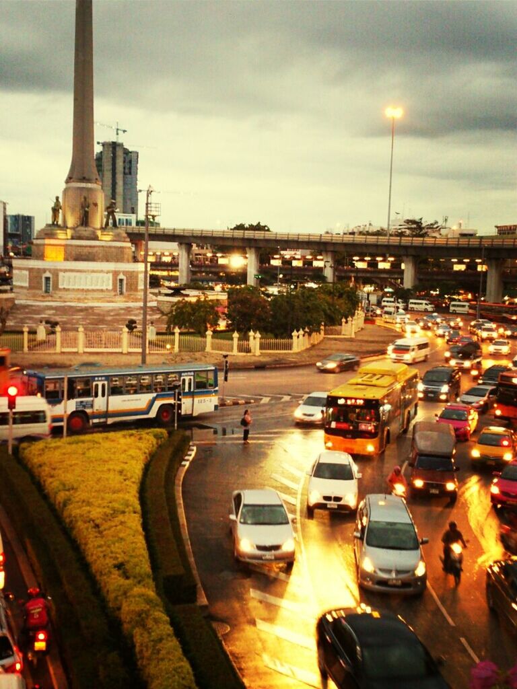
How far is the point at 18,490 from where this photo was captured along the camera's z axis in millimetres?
19516

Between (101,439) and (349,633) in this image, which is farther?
(101,439)

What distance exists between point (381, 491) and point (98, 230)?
50.4 m

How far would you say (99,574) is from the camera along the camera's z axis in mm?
14445

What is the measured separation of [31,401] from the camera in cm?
2680

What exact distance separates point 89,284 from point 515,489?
47992mm

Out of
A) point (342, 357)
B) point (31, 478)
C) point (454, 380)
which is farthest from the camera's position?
point (342, 357)

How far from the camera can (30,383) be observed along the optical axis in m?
28.7

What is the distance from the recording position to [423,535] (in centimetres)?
1973

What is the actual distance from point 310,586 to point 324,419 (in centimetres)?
1396

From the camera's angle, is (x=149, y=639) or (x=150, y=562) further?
(x=150, y=562)

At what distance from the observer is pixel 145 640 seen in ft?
38.5

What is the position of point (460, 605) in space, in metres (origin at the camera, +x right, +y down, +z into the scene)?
(3.97, 5.12, 15.73)

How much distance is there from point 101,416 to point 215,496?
845 cm

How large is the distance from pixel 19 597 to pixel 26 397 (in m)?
12.4

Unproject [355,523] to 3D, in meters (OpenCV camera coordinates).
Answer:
(2.40, 4.40, 19.77)

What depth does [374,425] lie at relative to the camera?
27.0 metres

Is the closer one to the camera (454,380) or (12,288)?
(454,380)

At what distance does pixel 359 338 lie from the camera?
7225cm

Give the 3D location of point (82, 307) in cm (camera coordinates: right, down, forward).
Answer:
(-1364, -284, 6216)

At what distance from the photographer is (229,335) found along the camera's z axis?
5916cm

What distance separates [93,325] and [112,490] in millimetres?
42010

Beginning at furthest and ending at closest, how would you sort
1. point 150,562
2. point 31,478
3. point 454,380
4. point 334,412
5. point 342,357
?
point 342,357 > point 454,380 > point 334,412 > point 31,478 > point 150,562
